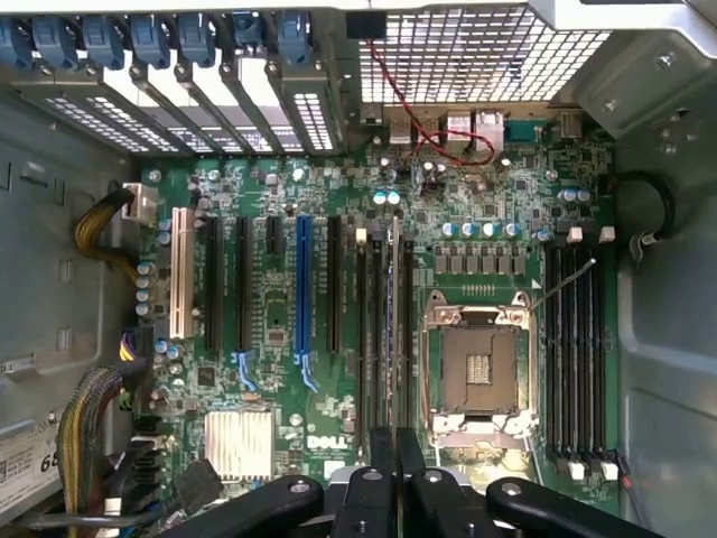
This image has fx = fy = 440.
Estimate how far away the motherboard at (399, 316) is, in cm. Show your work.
Actual size ≈ 32.0 cm
Edges: (139, 316), (615, 316)
Size in the image = 615 - 139 = 476 px
Distance from the camera = focal length · actual size / size in the image = 440 · 32.0 / 476 = 29.6 cm
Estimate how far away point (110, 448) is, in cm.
28.7
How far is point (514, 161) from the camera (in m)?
0.297
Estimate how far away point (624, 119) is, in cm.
22.7
